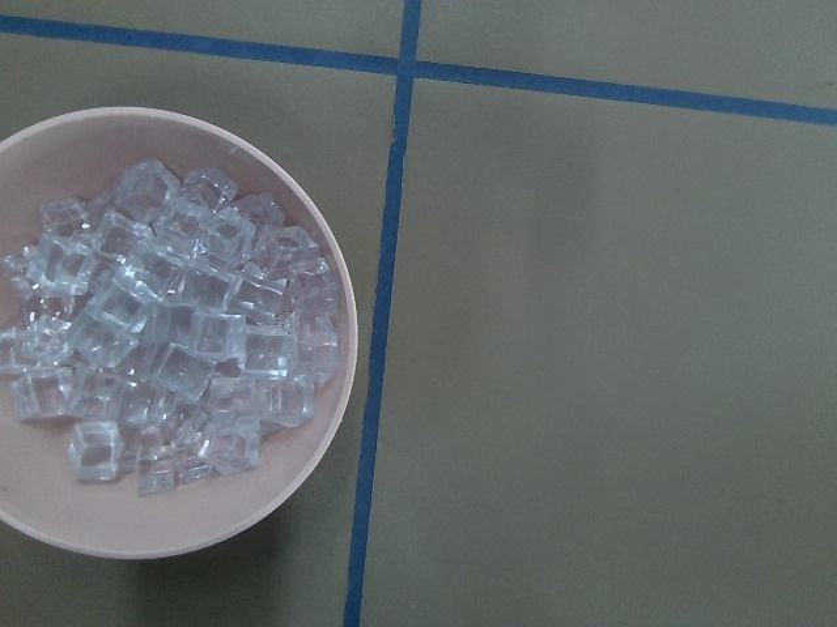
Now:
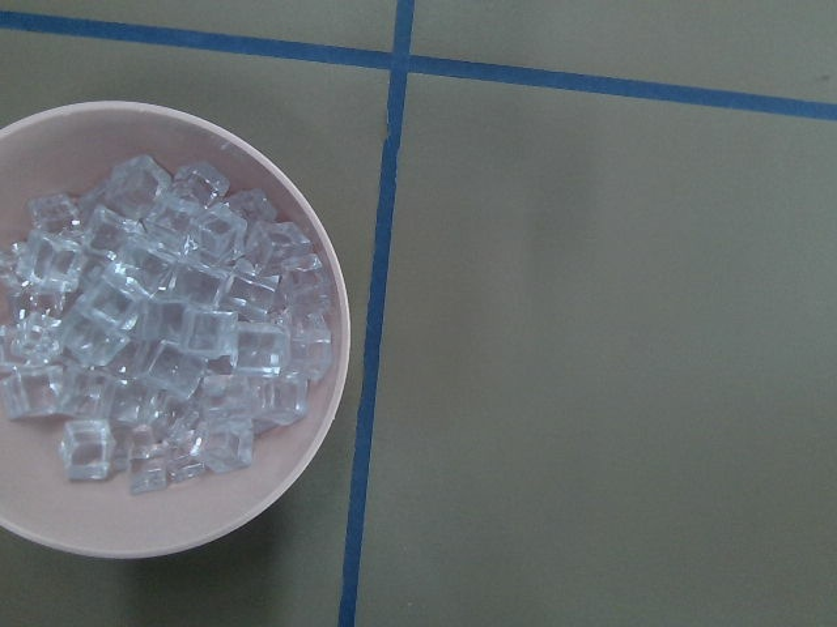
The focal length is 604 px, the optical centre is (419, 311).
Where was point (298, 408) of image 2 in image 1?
[305, 410]
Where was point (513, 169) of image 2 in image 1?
[518, 173]
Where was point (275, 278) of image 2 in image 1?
[282, 282]
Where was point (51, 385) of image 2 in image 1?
[61, 387]
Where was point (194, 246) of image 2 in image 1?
[202, 249]
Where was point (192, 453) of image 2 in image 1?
[200, 455]
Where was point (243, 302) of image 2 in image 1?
[251, 305]
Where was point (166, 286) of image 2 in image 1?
[175, 289]
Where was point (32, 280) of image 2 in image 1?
[42, 283]
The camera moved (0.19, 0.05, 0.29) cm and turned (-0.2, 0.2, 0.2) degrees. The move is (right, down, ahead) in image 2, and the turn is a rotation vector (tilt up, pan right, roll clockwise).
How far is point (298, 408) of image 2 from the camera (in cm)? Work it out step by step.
In image 1: (305, 410)
Lens distortion: small
Corrected for the turn = (305, 410) rotated by (0.2, -0.2, -0.2) degrees = (303, 408)
Parallax in x = 303 - 298 = 5 px, too small to triangulate
Depth by eye ≈ 31.9 cm
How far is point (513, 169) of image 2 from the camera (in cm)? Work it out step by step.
In image 1: (518, 173)
Lens distortion: small
Corrected for the turn = (518, 173) rotated by (0.2, -0.2, -0.2) degrees = (515, 171)
Parallax in x = 515 - 513 = 2 px, too small to triangulate
Depth by eye ≈ 36.8 cm
